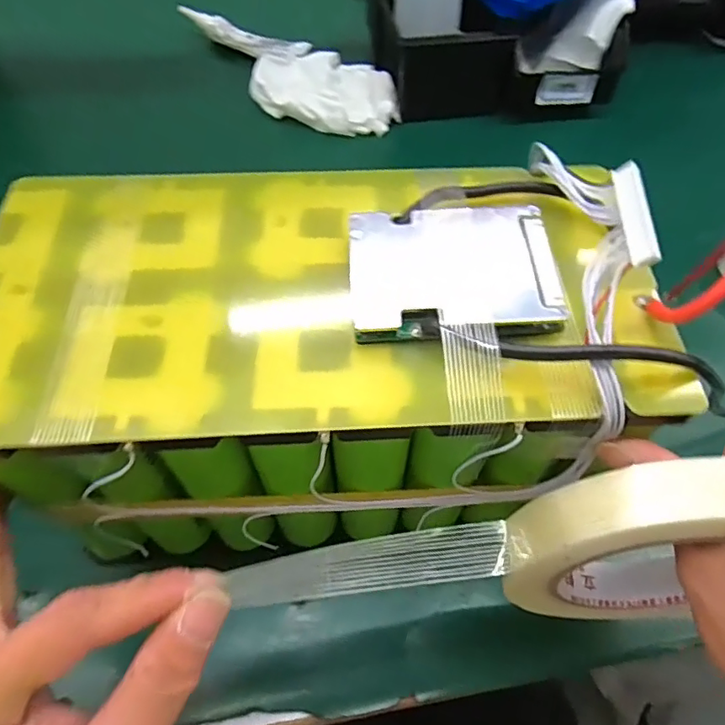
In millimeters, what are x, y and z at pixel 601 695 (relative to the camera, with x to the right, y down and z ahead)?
(354, 493, 758)

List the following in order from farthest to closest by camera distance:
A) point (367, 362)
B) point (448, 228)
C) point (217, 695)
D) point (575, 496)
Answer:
point (217, 695) → point (448, 228) → point (367, 362) → point (575, 496)

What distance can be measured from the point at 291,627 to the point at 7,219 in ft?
0.770

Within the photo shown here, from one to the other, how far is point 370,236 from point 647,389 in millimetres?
122

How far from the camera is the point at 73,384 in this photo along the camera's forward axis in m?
0.202

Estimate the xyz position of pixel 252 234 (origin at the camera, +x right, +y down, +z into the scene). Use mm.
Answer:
(-47, -55, 246)

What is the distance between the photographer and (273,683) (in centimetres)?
26.8

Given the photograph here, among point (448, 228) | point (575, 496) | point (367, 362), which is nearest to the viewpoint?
point (575, 496)

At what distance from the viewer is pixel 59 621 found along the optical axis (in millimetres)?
164

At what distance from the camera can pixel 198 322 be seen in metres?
0.218

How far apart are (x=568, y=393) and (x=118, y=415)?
0.160 m

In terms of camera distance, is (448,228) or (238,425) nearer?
(238,425)

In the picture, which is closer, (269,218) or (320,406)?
(320,406)

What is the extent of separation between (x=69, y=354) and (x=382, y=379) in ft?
0.384

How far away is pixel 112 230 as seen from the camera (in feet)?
0.805

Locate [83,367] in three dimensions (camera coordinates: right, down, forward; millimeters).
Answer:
(-102, 2, 207)

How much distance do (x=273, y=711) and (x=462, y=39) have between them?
52.8cm

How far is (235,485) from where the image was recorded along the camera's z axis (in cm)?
23.7

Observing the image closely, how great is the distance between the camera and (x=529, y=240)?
224 millimetres

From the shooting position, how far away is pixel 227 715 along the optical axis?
0.852 ft

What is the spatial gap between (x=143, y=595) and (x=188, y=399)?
2.63 inches

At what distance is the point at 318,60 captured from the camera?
539mm
